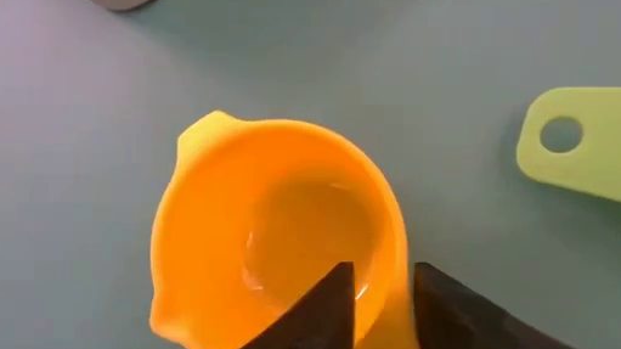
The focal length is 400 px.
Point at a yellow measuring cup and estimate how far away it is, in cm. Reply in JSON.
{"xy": [275, 242], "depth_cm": 14.0}
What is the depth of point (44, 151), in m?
0.172
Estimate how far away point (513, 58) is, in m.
0.139
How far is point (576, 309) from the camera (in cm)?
13.2
